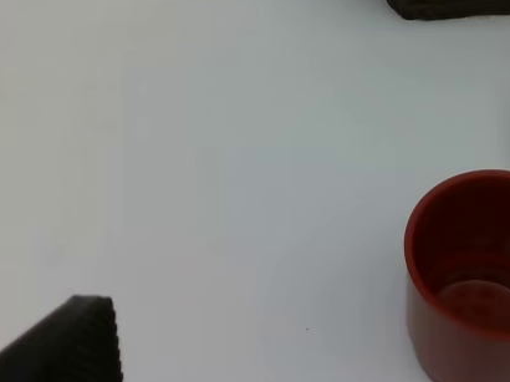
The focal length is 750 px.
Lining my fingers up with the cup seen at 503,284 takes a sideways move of 3.2 inches to the right.
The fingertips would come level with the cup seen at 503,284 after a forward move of 9.2 inches.
